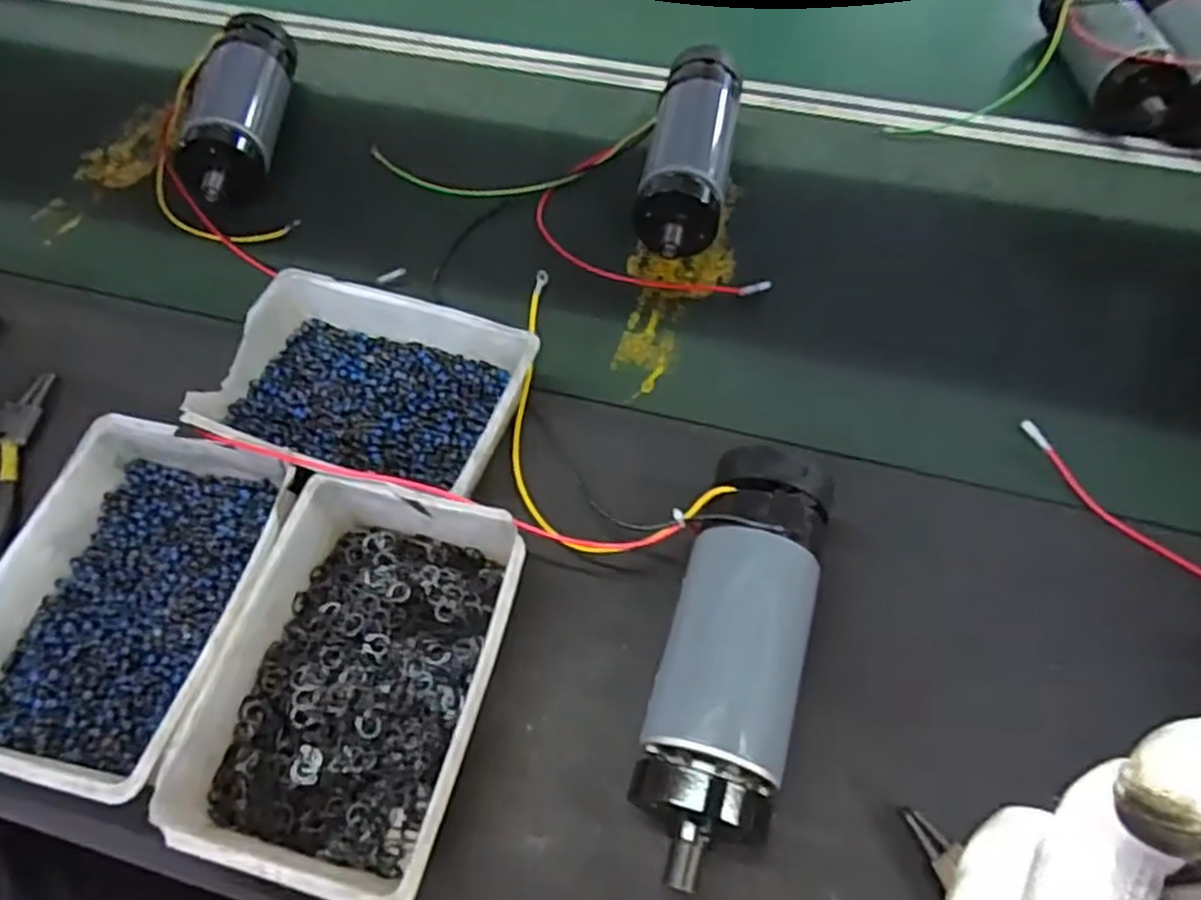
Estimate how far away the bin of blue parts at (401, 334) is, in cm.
53.1
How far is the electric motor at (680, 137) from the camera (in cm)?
68.0
